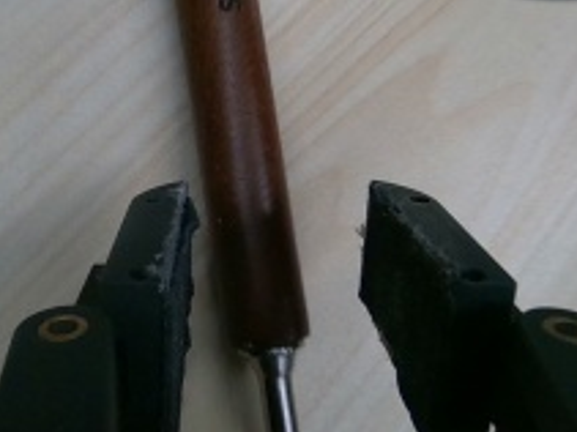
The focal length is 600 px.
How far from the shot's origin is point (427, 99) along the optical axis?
147mm

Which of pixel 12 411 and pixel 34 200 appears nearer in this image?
pixel 12 411

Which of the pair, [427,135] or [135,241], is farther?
[427,135]

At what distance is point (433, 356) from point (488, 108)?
0.090 m

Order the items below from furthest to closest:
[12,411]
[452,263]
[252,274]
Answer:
[252,274] > [452,263] > [12,411]

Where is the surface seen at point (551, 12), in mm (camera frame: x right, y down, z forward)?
(67, -52, 157)

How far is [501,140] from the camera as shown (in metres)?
0.151

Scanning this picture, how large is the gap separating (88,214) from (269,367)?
0.050m

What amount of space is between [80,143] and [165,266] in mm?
64

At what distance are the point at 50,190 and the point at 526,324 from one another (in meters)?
0.096

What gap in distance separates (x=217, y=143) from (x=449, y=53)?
65 millimetres

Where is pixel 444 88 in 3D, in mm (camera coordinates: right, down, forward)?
(38, -31, 149)

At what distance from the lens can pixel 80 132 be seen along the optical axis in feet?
0.415

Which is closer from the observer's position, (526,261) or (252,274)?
(252,274)

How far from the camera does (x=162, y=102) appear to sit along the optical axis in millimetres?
131

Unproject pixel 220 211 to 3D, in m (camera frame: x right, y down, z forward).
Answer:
(-0.015, -0.001, 0.125)

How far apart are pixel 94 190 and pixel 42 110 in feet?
0.069

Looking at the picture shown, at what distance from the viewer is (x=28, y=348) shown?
2.46 inches

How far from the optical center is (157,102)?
0.131 meters

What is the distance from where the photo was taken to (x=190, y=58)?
0.127 metres

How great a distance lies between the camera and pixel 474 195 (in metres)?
0.148

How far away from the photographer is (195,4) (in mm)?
125

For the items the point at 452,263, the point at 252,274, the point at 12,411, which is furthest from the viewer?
the point at 252,274
